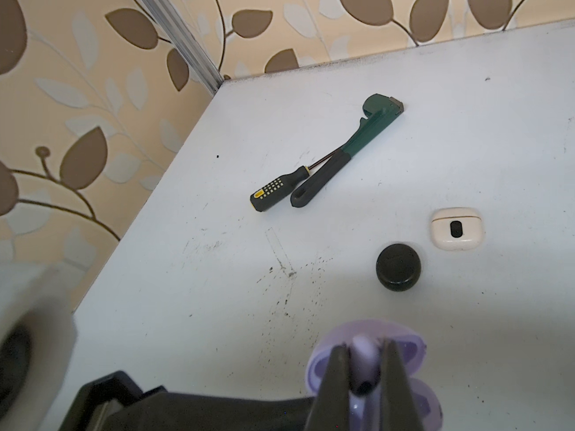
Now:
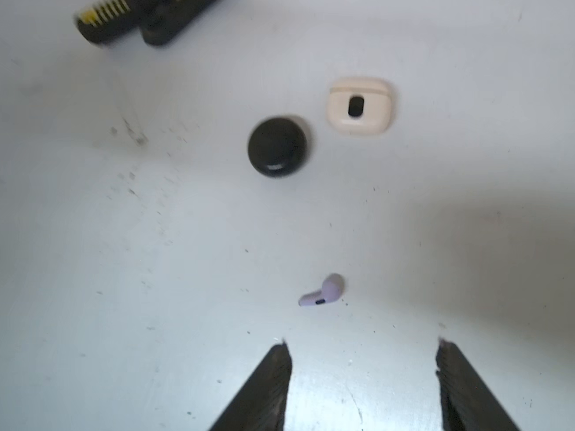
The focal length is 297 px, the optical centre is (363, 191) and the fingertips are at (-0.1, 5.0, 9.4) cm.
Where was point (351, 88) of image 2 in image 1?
[449, 216]
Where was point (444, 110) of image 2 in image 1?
[525, 223]
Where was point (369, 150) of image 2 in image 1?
[471, 261]
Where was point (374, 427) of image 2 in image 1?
out of view
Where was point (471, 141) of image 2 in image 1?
[555, 244]
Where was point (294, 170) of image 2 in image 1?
[413, 283]
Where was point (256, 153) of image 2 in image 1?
[383, 273]
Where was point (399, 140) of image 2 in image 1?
[494, 251]
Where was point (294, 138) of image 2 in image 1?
[412, 257]
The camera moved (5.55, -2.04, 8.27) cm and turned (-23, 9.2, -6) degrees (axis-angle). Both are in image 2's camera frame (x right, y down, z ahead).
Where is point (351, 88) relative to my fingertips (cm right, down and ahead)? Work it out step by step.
Same point in image 1: (449, 216)
Lens distortion: small
With the camera's turn undone = (449, 216) rotated by (23, -9.2, 6) degrees = (405, 101)
Parallax in x = 405 - 351 = 54 px
Pixels from centre = 405 - 363 = 42 px
Depth = (focal length * move right - pixels from centre * move ahead) / parallax = (297 * 5.55 - 42 * 8.27) / 54 = (1648.35 - 347.34) / 54 = 1301.01 / 54 = 24.1 cm
Right of the camera ≈ -0.9 cm
Down from the camera ≈ -7.9 cm
From the fingertips = (right, down, depth) - fingertips = (-0.9, -7.9, 24.1) - (-0.1, 5.0, 9.4) = (-0.8, -12.9, 14.7) cm
Between the fingers? no
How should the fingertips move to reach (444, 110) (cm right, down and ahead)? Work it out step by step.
Same point in image 1: (525, 223)
Lens distortion: small
With the camera's turn undone = (525, 223) rotated by (23, -9.2, 6) degrees = (473, 117)
Parallax in x = 473 - 444 = 29 px
Pixels from centre = 473 - 363 = 110 px
Depth = (focal length * move right - pixels from centre * move ahead) / parallax = (297 * 5.55 - 110 * 8.27) / 29 = (1648.35 - 909.7) / 29 = 738.65 / 29 = 25.5 cm
Right of the camera ≈ 7.0 cm
Down from the camera ≈ -6.6 cm
From the fingertips = (right, down, depth) - fingertips = (7.0, -6.6, 25.5) - (-0.1, 5.0, 9.4) = (7.1, -11.6, 16.1) cm
Between the fingers? no
